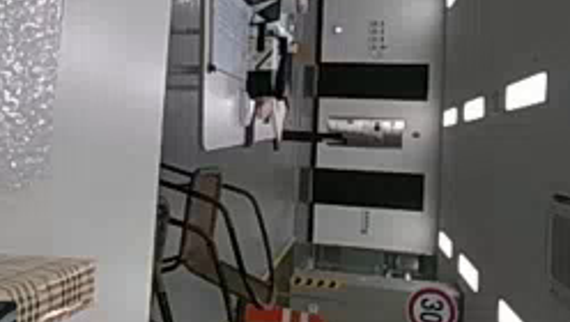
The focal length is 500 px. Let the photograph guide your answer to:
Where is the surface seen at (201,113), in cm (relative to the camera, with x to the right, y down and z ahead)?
(-20.8, -11.7, 121.6)

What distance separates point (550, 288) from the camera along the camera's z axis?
4.38 m

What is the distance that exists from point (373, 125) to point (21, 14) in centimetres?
884.0

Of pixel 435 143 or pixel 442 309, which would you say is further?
pixel 435 143

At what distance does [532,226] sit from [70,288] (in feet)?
17.10

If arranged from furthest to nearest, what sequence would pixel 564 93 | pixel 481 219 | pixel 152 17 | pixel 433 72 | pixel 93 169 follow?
1. pixel 433 72
2. pixel 481 219
3. pixel 564 93
4. pixel 152 17
5. pixel 93 169

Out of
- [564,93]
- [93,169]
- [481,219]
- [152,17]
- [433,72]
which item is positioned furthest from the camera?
[433,72]

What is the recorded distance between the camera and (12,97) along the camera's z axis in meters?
0.36

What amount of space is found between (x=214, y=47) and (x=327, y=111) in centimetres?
786.7

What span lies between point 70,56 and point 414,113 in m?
8.85

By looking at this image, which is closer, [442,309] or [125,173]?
[125,173]

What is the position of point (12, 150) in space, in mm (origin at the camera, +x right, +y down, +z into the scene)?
(-207, -8, 367)

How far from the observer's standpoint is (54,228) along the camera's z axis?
0.45 meters

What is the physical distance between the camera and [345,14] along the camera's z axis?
8.73 m

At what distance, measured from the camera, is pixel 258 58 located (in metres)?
1.56

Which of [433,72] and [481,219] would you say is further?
[433,72]

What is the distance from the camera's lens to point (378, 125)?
900.2 cm

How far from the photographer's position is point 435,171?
908.0 centimetres

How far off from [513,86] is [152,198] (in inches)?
220.37

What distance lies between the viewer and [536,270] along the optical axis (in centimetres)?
470.6

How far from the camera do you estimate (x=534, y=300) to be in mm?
4722

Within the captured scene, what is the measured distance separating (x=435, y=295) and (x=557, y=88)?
2113mm

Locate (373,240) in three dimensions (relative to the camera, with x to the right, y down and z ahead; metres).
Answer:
(1.598, 1.432, 9.369)
